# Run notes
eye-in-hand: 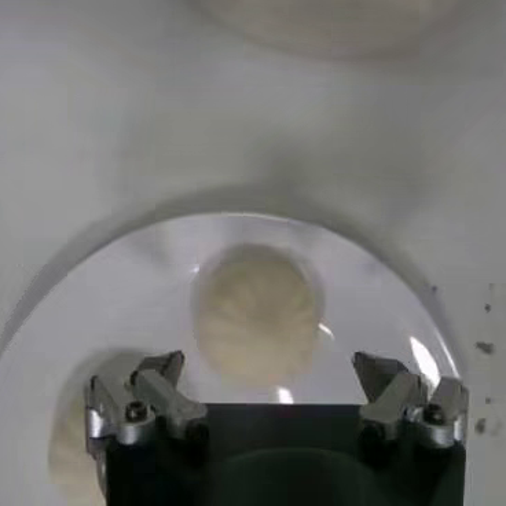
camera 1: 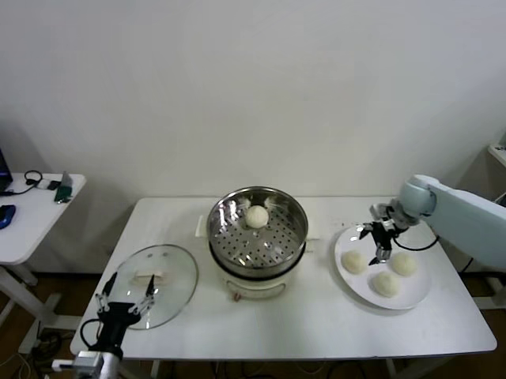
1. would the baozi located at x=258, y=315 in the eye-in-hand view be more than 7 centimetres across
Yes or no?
Yes.
